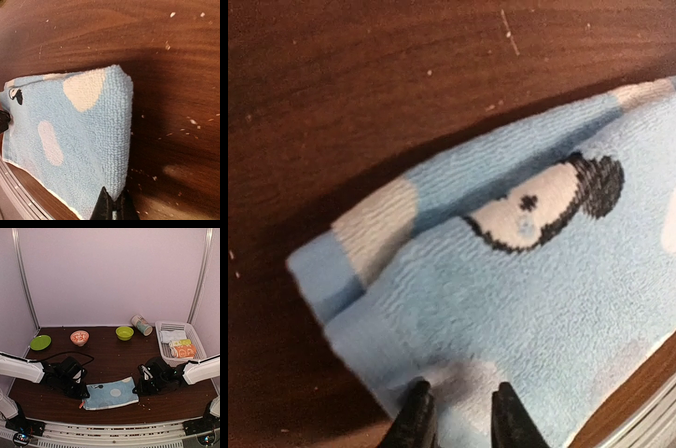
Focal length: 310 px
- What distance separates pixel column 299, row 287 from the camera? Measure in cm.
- 8.2cm or so.
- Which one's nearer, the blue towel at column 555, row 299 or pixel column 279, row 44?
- Pixel column 279, row 44.
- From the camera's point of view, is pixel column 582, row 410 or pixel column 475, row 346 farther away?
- I'd go with pixel column 582, row 410.
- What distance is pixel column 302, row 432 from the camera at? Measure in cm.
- The camera is 8.7cm from pixel column 302, row 432.
